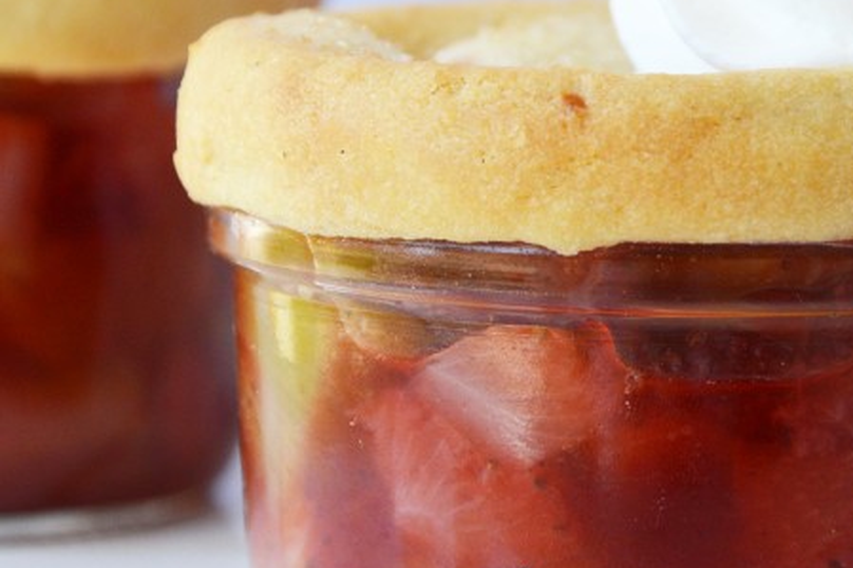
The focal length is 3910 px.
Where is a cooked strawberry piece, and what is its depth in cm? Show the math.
Position in the image: (515, 390)
Edge pixels: (415, 396), (599, 384)
Size in pixels = √((599 - 415)² + (396 - 384)²) = 184 px
Real size ≈ 1.4 cm
Distance from the camera = focal length × real size / size in pixels = 3910 × 1.4 / 184 = 29.8 cm
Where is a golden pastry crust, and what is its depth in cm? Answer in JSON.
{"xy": [644, 139], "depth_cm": 29.6}
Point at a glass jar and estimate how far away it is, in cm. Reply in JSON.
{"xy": [671, 485], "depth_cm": 30.3}
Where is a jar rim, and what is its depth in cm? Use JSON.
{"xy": [694, 270], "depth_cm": 29.9}
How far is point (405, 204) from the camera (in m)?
0.303
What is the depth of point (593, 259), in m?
0.300
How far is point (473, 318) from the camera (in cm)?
30.6
